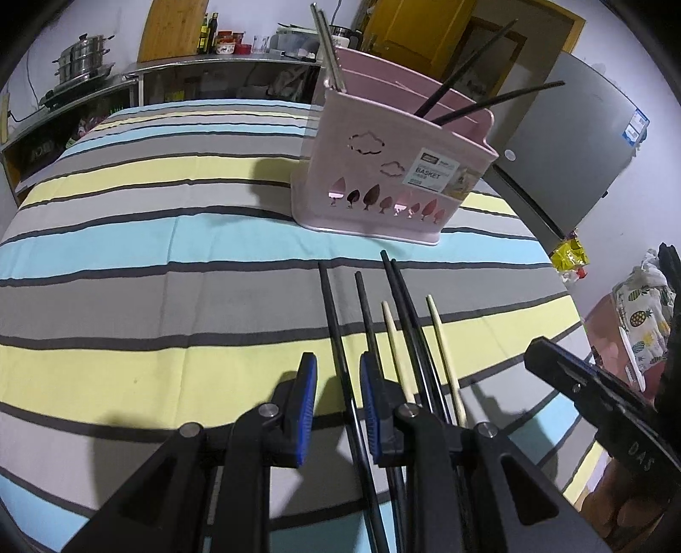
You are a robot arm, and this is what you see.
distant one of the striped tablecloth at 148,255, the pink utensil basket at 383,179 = The pink utensil basket
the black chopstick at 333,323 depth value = 161 mm
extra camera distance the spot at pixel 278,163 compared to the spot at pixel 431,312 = 56 mm
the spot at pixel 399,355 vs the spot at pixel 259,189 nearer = The spot at pixel 399,355
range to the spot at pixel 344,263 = 191 mm
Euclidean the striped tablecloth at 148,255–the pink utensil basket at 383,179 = 177 mm
